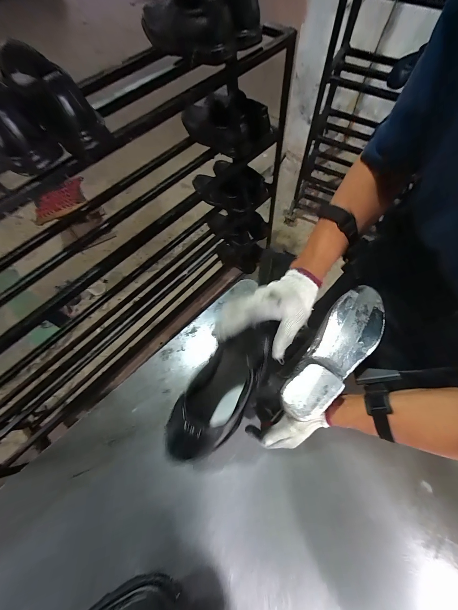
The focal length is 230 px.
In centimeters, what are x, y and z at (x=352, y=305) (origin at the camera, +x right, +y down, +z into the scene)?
(21.2, 0.3, 38.7)

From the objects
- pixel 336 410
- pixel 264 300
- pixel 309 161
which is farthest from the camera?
pixel 309 161

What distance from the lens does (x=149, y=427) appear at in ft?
1.67

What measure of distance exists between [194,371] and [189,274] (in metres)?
0.75

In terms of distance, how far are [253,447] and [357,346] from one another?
0.30 metres

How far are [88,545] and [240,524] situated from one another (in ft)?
0.91

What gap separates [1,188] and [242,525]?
2.550ft

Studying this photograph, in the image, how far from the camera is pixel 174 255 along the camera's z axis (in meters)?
1.12

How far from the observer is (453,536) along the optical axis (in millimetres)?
392

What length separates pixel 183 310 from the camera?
139.4 centimetres

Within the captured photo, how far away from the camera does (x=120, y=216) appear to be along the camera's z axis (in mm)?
691

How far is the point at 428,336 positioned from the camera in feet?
1.37

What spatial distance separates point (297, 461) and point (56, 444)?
499 millimetres

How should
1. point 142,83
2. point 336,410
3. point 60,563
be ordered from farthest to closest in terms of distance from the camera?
1. point 142,83
2. point 60,563
3. point 336,410

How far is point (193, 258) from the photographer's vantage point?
117.2 cm

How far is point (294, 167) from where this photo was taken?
173.0cm

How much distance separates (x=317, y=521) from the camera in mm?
426

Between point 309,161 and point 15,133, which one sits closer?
point 15,133

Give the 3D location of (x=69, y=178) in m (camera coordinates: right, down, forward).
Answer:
(-0.280, -0.223, 0.440)

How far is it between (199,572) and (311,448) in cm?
28.9

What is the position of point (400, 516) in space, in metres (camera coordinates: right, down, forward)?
(0.324, 0.400, 0.411)

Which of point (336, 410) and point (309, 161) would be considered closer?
point (336, 410)

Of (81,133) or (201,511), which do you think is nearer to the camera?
(81,133)
